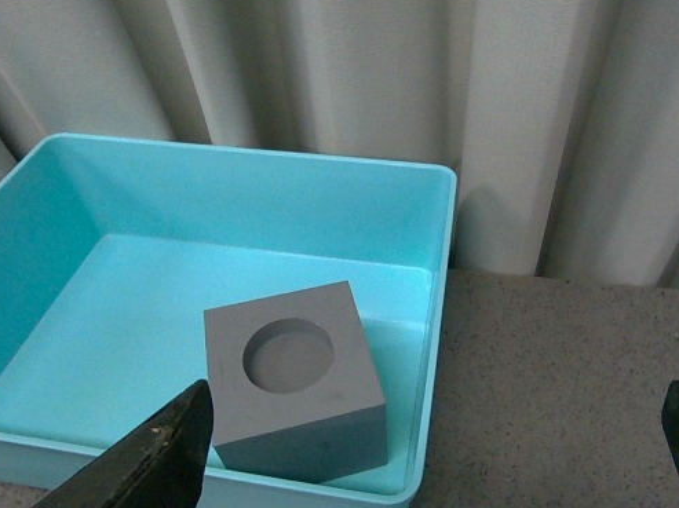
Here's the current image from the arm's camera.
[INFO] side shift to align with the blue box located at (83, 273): 26.3 cm left
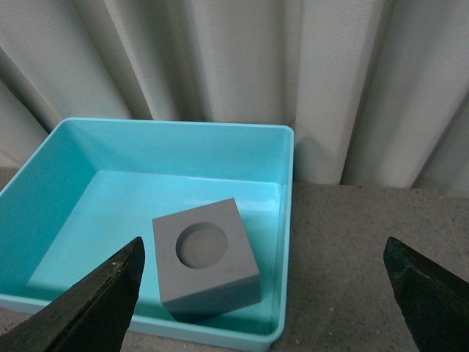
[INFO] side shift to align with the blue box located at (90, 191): 23.3 cm left
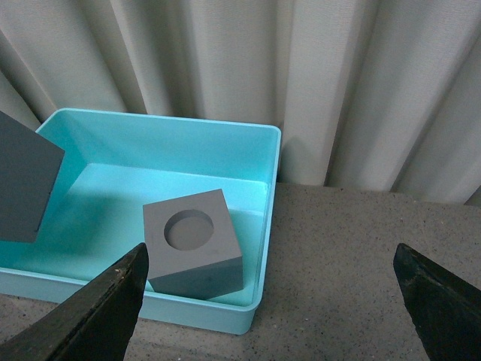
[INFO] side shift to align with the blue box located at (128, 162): 18.9 cm left
